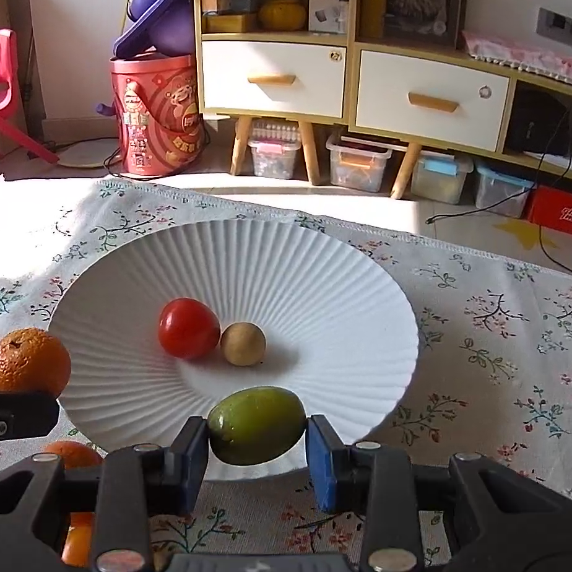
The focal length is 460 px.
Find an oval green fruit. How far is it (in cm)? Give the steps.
Location: (254, 426)
Edges: (247, 388), (265, 461)
Size in the image = √((265 - 247)² + (461 - 388)²) = 75 px
Actual size ≈ 2.3 cm
Depth = focal length × actual size / size in the image = 460 × 2.3 / 75 = 14.1 cm
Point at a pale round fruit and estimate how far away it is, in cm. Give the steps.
Location: (244, 342)
Edges: (220, 344), (265, 344)
Size in the image = 265 - 220 = 45 px
Actual size ≈ 2.7 cm
Depth = focal length × actual size / size in the image = 460 × 2.7 / 45 = 27.6 cm
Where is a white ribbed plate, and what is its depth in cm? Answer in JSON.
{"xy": [337, 320], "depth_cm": 28.2}
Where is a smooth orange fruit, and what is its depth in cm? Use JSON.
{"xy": [30, 359], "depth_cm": 16.9}
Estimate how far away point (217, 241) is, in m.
0.327
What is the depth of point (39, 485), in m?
0.075
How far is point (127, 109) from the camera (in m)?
1.155
